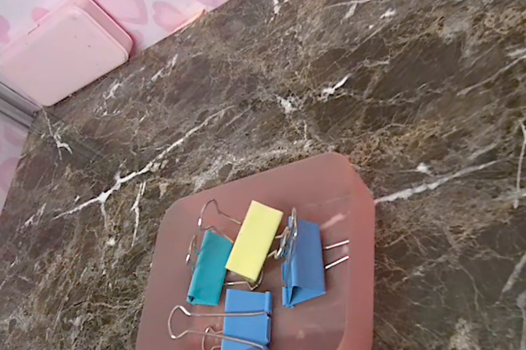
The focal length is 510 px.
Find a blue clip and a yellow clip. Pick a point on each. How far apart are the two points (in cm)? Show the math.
Blue clip: at (250, 328), depth ≈ 34.6 cm
Yellow clip: at (260, 225), depth ≈ 36.2 cm
Gap across the image ≈ 6.6 cm
Depth gap = 36.2 - 34.6 = 1.6 cm
Distance = sqrt(gap across the image^2 + depth gap^2) = sqrt(6.6^2 + 1.6^2) = 6.8 cm
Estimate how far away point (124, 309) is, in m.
0.472
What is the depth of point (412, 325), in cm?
30.0
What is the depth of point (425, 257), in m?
0.311
